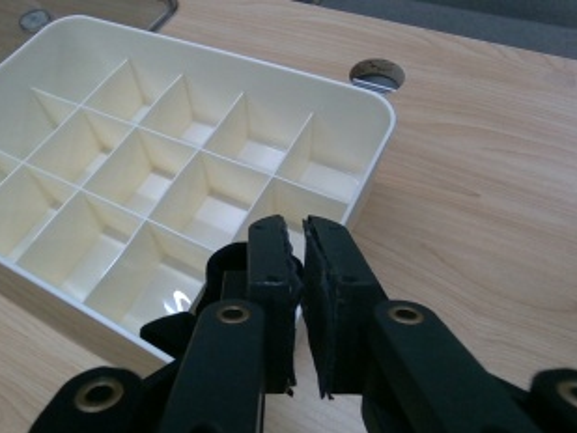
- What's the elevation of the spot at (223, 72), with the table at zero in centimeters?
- 6.0 cm
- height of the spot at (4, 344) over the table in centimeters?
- 0.0 cm
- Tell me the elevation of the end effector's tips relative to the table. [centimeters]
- 15.7 cm
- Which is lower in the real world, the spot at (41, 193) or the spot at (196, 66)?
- the spot at (41, 193)
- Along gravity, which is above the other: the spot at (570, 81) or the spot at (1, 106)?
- the spot at (1, 106)
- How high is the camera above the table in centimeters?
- 25.7 cm
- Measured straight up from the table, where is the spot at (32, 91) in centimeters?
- 4.4 cm
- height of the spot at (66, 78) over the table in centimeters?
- 3.4 cm
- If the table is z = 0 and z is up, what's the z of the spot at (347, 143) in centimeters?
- 2.9 cm
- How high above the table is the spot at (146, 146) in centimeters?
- 2.7 cm
